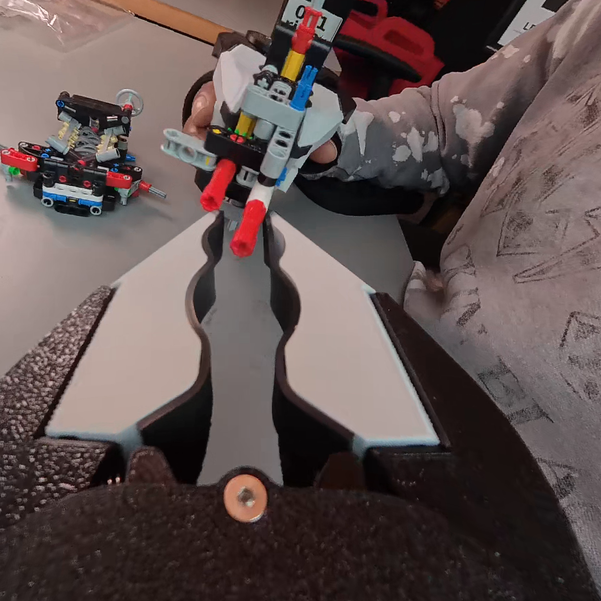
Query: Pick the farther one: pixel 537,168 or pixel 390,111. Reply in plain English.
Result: Between pixel 390,111 and pixel 537,168, the one that lies farther from the camera is pixel 390,111.
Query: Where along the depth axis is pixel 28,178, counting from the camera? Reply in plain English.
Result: Pixel 28,178 is at a depth of 24.2cm.
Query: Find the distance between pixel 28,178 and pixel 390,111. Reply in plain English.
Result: The actual distance between pixel 28,178 and pixel 390,111 is close to 33.7cm.
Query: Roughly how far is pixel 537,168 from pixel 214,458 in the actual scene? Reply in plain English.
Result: Straight-line distance, pixel 537,168 to pixel 214,458: 27.0cm.
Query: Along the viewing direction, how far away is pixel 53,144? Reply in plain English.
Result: Relative to the camera, pixel 53,144 sits at a depth of 23.5cm.
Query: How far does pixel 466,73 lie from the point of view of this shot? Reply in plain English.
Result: Pixel 466,73 lies at roughly 39.2cm from the camera.
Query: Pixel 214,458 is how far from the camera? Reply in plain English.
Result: The distance from the camera to pixel 214,458 is 19.8cm.
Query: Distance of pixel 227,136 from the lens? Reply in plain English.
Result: The distance between the lens and pixel 227,136 is 13.7cm.
